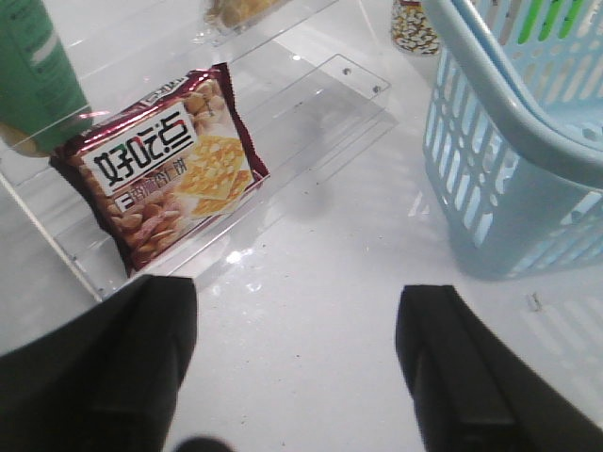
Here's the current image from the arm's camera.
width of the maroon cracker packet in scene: 13.7 cm
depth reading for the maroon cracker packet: 35.5 cm
